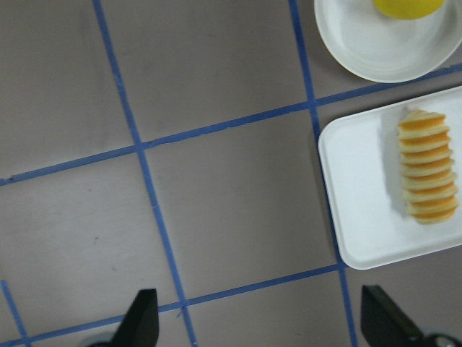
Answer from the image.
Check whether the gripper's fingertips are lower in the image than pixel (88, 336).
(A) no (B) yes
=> (A)
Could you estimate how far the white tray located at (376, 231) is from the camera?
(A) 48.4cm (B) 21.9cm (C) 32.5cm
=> (A)
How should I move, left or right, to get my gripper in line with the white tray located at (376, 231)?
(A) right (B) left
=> (A)
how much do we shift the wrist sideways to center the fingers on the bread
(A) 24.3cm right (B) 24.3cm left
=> (A)
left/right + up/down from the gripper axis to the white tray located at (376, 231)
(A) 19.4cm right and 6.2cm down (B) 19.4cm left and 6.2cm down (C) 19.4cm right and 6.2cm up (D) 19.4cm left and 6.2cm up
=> (A)
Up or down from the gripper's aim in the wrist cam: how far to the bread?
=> 0.6cm up
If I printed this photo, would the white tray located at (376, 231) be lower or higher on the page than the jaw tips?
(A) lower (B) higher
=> (B)
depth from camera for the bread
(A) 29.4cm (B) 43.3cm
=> (B)
